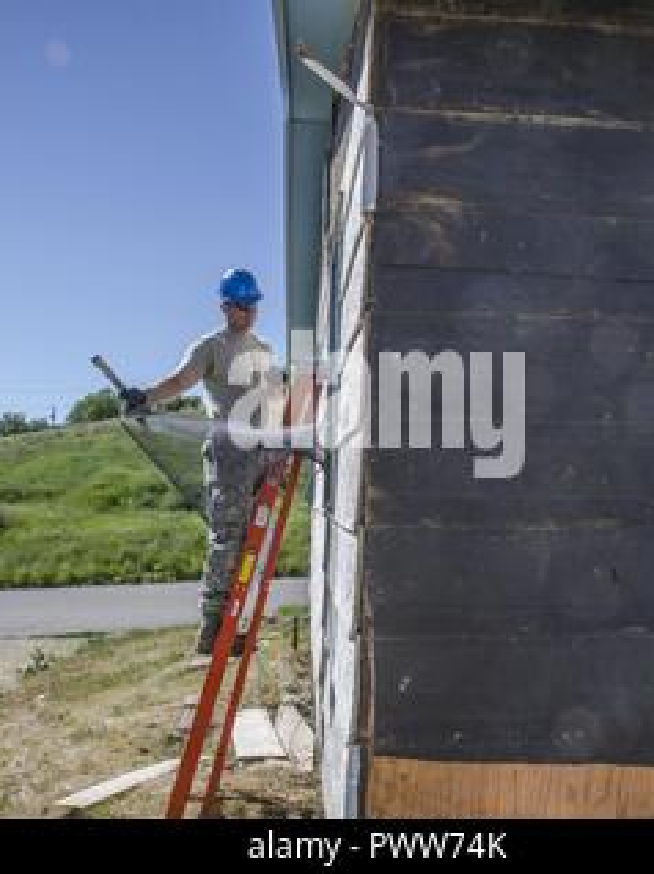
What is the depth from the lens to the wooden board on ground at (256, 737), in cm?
450.4
